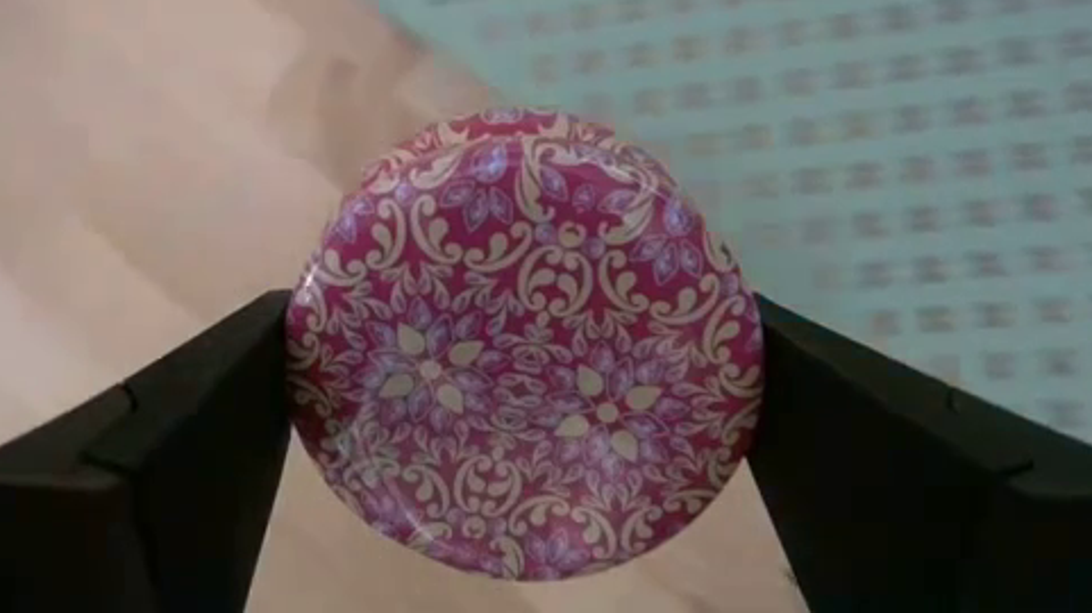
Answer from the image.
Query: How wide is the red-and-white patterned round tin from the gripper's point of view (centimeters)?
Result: 5.7
